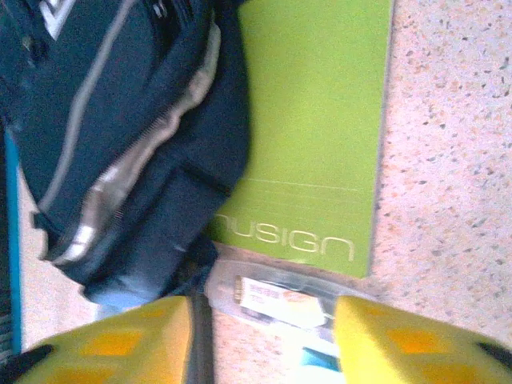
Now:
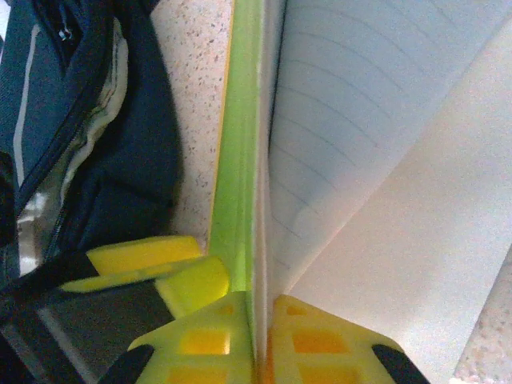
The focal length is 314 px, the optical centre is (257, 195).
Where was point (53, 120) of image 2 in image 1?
[146, 90]
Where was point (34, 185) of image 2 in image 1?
[115, 150]
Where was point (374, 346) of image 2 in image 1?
on the gripper
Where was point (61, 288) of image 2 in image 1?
moved
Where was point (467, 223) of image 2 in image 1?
out of view
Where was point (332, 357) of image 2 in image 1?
on the gripper
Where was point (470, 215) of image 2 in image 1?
out of view
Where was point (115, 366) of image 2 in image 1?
on the gripper
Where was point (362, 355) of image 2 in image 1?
on the gripper
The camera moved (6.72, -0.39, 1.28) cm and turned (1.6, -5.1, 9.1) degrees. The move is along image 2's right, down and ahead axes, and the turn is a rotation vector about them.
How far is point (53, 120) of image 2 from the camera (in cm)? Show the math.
Match in image 1: (146, 90)
Lens distortion: small
With the camera's turn undone = (146, 90) rotated by (-1.6, 5.1, -9.1) degrees = (163, 118)
Shift in x = 163 - 53 = 110 px
Pixels from centre = 163 - 257 = -94 px
Depth = (focal length * move right - pixels from centre * move ahead) / shift = (314 * 6.72 - (-94) * 1.28) / 110 = (2110.08 - (-120.32)) / 110 = 2230.4 / 110 = 20.3 cm
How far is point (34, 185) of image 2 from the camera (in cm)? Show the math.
Match in image 1: (115, 150)
Lens distortion: small
With the camera's turn undone = (115, 150) rotated by (-1.6, 5.1, -9.1) degrees = (143, 180)
Shift in x = 143 - 34 = 109 px
Pixels from centre = 143 - 257 = -114 px
Depth = (focal length * move right - pixels from centre * move ahead) / shift = (314 * 6.72 - (-114) * 1.28) / 109 = (2110.08 - (-145.92)) / 109 = 2256 / 109 = 20.7 cm
